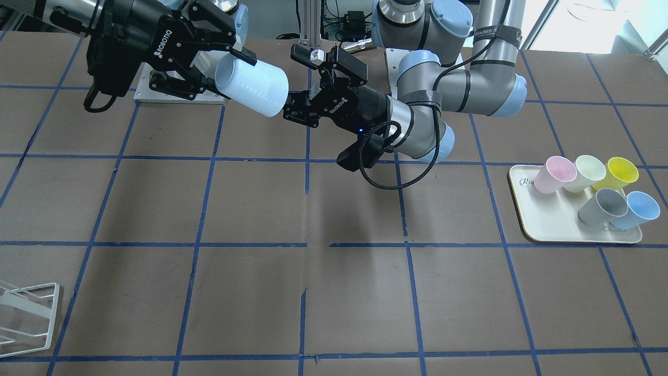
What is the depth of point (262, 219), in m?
0.88
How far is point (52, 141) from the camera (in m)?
0.96
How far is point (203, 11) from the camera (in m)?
0.42
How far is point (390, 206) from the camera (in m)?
0.91
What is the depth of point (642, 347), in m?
0.77
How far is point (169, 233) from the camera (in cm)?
85.0
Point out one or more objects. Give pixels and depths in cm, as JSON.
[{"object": "grey plastic cup", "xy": [601, 208], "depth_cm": 85.8}, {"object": "silver aluminium frame post", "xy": [310, 18], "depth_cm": 110.9}, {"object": "white wire cup rack", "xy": [40, 301], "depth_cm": 75.5}, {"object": "cream plastic tray", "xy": [553, 216], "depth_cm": 91.4}, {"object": "yellow plastic cup", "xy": [620, 172], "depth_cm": 93.2}, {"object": "pink plastic cup", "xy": [557, 172], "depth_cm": 93.5}]
